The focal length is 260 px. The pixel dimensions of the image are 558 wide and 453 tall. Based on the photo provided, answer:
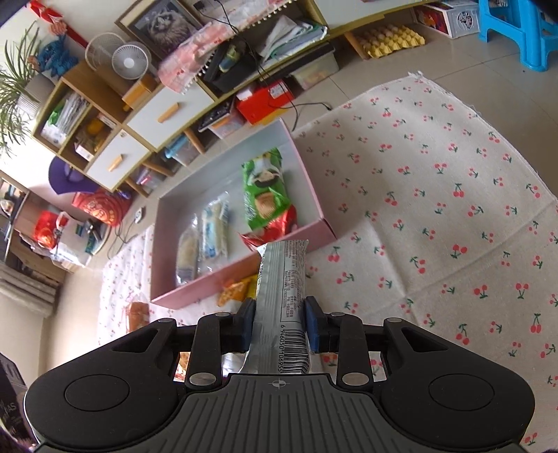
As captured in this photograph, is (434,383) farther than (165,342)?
No

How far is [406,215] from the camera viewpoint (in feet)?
0.791

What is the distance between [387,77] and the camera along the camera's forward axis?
78.8 cm

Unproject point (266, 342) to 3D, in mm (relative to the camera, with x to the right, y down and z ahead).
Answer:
(-6, 43, 104)

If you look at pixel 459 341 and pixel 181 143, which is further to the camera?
pixel 181 143

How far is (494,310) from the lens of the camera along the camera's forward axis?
0.160 m

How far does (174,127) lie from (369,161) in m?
0.983

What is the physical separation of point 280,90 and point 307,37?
259 millimetres

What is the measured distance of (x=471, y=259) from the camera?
7.42 inches

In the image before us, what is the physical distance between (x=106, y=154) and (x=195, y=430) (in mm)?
1324

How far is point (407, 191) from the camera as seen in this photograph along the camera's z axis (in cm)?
25.1

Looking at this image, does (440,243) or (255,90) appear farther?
(255,90)

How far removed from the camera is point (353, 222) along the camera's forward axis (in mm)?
270

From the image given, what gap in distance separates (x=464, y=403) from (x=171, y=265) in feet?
1.281

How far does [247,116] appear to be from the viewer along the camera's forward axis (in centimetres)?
101.7

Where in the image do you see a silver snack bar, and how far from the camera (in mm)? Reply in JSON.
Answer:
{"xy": [283, 289], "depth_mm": 130}

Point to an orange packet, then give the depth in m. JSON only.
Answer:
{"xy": [138, 315], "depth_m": 0.236}

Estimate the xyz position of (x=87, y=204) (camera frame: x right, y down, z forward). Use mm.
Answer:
(-1152, -212, 1233)

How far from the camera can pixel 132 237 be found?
121.9cm
